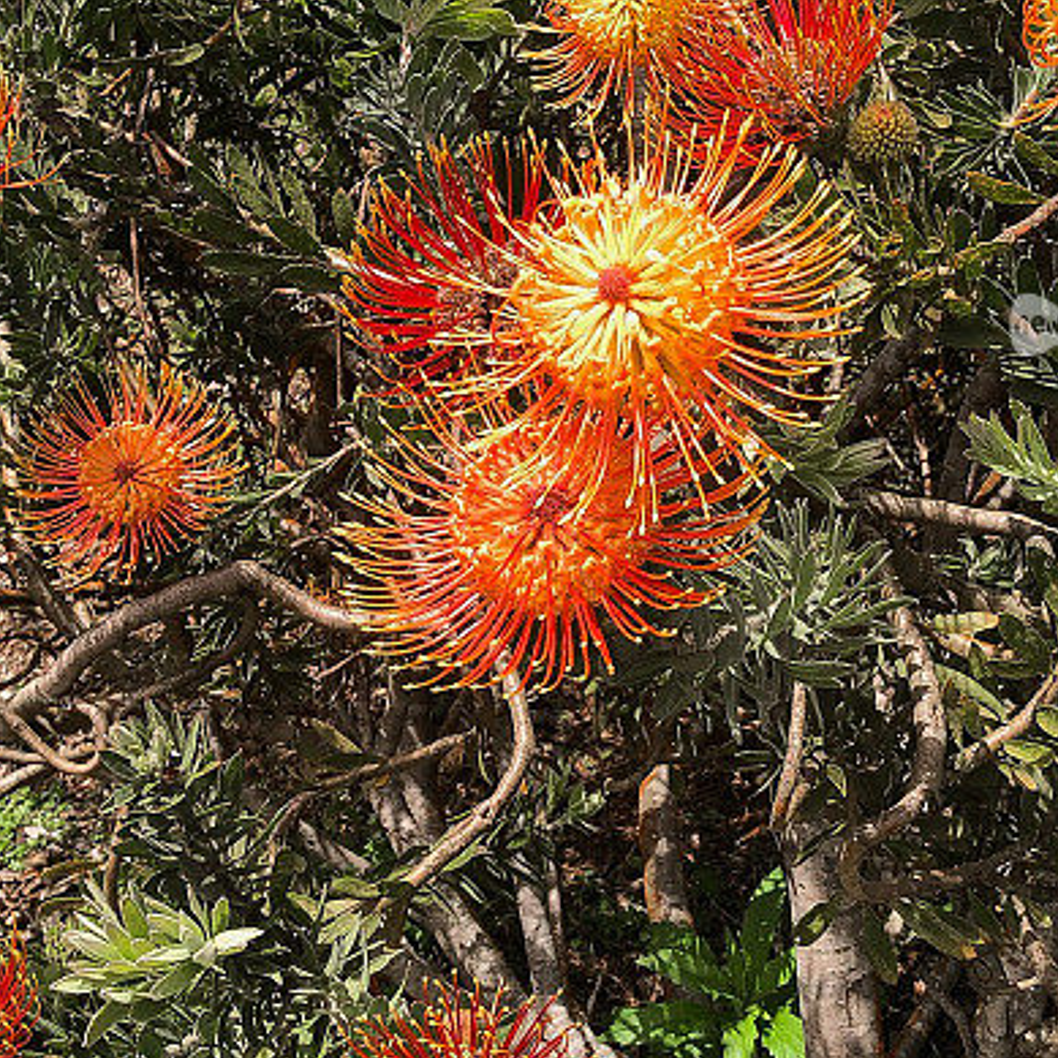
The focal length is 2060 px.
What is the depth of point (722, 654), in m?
0.597
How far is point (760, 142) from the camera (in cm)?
64.3
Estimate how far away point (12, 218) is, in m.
0.810
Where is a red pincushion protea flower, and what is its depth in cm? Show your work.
Location: (537, 550)
Edge pixels: (357, 577), (754, 512)
Size in pixels = sqrt((754 - 357)^2 + (577 - 512)^2) = 402 px
Actual size: about 10.8 cm
Distance = focal length * actual size / size in pixels = 2060 * 10.8 / 402 = 55.3 cm
